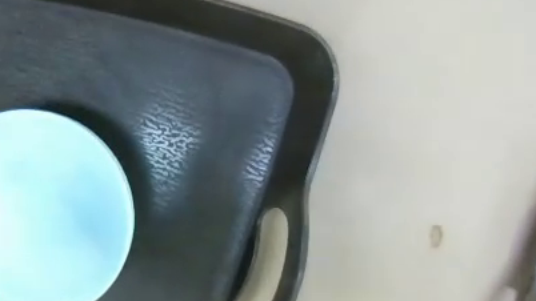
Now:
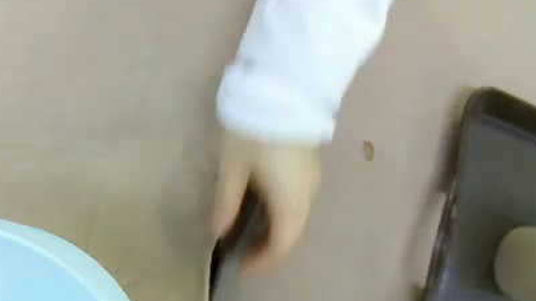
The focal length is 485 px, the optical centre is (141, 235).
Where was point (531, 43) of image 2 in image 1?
out of view
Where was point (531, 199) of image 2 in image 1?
out of view
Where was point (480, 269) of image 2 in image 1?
out of view
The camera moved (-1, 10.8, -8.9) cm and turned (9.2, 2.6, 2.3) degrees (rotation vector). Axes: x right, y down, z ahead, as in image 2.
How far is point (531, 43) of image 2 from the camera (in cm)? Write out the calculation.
Same point in image 1: out of view, so can't triangulate
Depth by eye: about 33.3 cm
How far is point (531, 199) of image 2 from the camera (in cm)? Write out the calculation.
Same point in image 1: out of view, so can't triangulate
Depth by eye: about 34.7 cm
